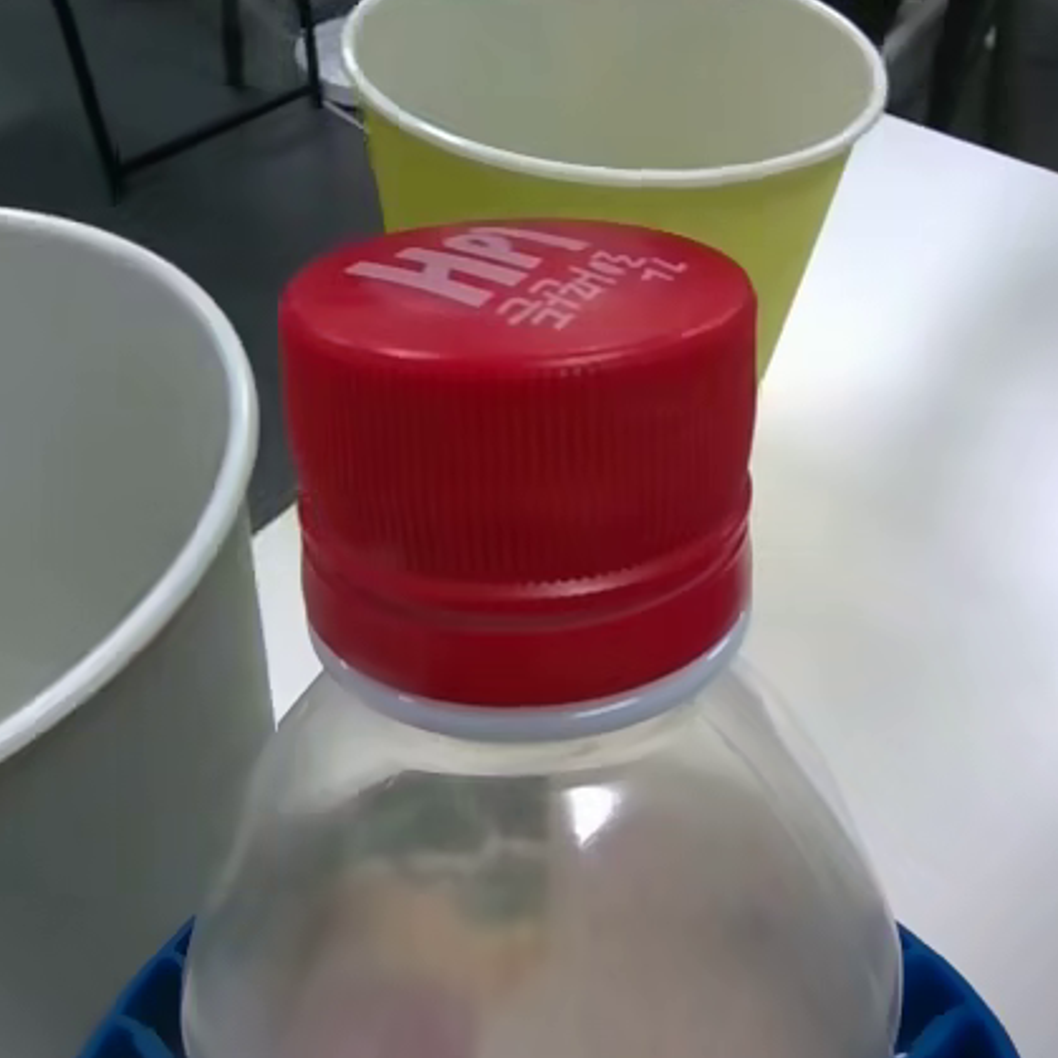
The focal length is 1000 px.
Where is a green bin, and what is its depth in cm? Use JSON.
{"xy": [617, 142], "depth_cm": 49.1}
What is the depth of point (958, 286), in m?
0.698
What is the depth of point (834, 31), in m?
0.402
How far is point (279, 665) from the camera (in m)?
0.462
